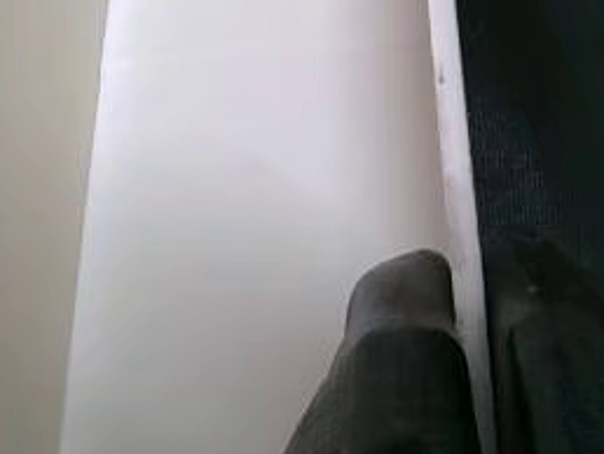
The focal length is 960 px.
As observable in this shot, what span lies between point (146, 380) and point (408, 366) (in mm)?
77

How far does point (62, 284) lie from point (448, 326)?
89 mm

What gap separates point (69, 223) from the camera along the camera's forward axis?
6.14 inches

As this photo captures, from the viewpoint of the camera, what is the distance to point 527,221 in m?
0.17

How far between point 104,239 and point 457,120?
7.5 centimetres

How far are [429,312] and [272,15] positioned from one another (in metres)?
0.10

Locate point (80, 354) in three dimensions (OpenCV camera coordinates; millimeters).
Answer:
(-33, 19, 147)

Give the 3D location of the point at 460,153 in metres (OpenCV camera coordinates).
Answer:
(0.016, -0.007, 0.095)

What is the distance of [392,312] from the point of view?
0.251 ft

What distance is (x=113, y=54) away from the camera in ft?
0.58

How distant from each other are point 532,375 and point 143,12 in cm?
12.9

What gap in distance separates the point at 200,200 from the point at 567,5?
3.37 inches

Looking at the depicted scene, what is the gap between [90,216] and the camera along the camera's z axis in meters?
0.16

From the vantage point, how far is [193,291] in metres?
0.15

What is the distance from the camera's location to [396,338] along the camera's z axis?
7.4 cm

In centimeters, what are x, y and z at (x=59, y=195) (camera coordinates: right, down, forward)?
(-3.9, -0.5, 15.7)

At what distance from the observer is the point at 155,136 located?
164mm

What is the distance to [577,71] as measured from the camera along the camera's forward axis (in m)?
0.18
